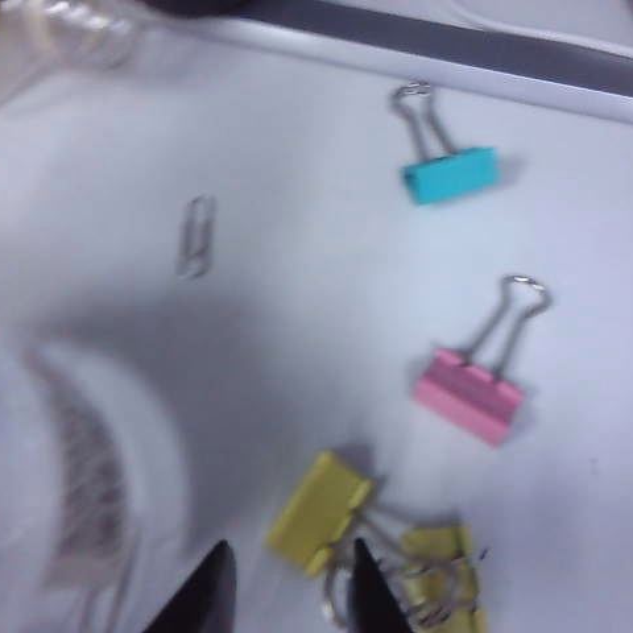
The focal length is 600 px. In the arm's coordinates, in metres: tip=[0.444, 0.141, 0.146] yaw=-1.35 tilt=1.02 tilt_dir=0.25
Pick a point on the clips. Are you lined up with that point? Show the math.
Clips: at (321, 512)
Where the gripper would land if it went straight down: (327, 573)
Offset right in the picture ≈ -0.002 m
Offset up in the picture ≈ 0.014 m
Picture right, in the arm's axes = (cos(yaw), sin(yaw)) = (cos(-1.35), sin(-1.35)) = (0.219, -0.976)
Picture up, in the arm's axes = (-sin(yaw), cos(yaw)) = (0.976, 0.219)
Move = offset right × picture right + offset up × picture up = -0.002 × (0.219, -0.976) + 0.014 × (0.976, 0.219) = (0.013, 0.005) m
Target = tip + move = (0.444, 0.141) + (0.013, 0.005) = (0.457, 0.146) m
Distance to move = √(0.013² + 0.005²) = 0.014 m
Lined up (within 0.02 m)? 0.014 < 0.02, so yes
